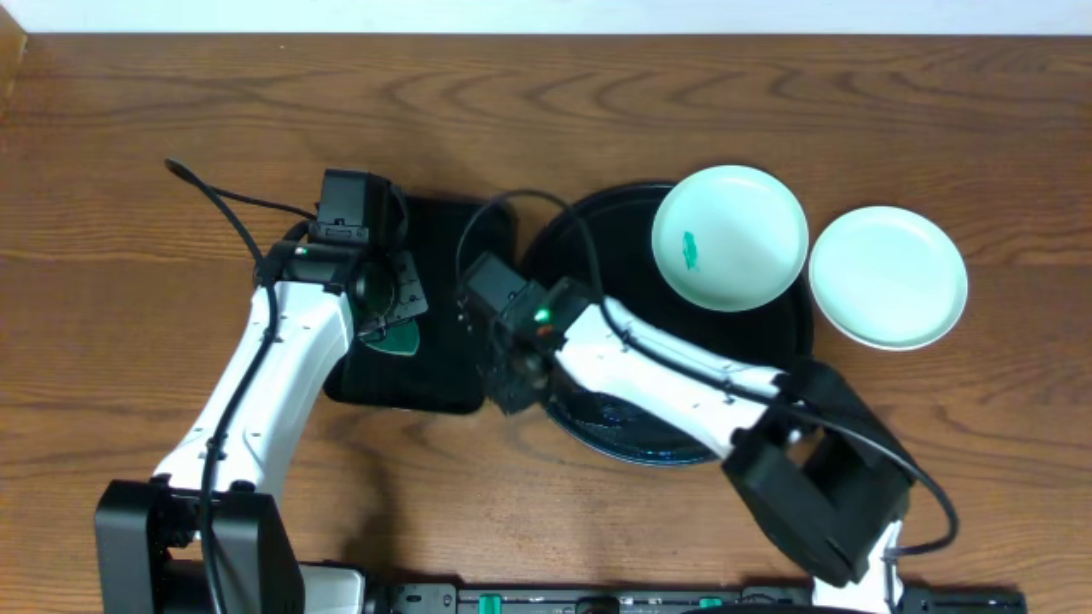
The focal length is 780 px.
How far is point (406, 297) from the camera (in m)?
0.762
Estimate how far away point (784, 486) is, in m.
0.462
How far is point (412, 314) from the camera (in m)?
0.761
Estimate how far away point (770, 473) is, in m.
0.459
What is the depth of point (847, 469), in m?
0.493
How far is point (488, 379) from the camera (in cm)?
78.6
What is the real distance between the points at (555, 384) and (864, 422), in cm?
36.9
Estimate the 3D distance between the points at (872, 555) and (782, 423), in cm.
11.8
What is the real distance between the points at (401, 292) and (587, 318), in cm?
23.2
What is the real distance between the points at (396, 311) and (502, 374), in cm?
12.4
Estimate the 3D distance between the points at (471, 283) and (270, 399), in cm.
24.3
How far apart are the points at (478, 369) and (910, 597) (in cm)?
44.2
